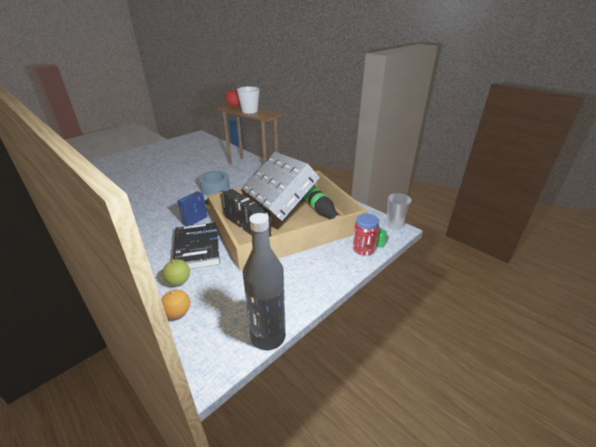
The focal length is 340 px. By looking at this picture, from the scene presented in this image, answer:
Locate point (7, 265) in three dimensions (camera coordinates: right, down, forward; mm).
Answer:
(-1120, 162, 1318)

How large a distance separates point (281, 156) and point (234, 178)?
1.175 ft

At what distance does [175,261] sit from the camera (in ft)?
2.744

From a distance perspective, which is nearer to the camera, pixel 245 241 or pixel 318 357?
pixel 245 241

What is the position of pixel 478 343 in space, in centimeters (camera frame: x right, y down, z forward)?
(95.8, 63.8, 181.0)

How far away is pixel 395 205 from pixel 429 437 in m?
1.079

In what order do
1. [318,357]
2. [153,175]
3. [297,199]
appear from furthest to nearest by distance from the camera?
[318,357] > [153,175] > [297,199]

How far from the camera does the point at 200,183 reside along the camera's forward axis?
1.215 metres

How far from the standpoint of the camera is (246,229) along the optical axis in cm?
102.8

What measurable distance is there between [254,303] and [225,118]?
922 millimetres

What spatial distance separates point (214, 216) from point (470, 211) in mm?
1970

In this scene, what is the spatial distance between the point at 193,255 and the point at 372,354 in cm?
122.3

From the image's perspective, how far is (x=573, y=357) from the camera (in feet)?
5.711

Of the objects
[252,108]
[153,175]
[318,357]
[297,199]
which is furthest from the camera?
[318,357]

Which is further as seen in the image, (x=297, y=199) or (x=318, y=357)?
(x=318, y=357)

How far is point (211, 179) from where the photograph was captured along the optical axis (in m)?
1.280

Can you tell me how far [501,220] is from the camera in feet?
7.382

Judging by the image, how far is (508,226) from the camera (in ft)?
7.324

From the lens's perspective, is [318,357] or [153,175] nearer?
[153,175]

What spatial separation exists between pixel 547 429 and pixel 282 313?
152.4 cm

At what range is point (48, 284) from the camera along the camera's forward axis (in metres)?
1.454

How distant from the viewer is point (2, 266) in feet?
4.287

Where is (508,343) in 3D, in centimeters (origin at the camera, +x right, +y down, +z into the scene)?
(111.6, 63.8, 181.0)
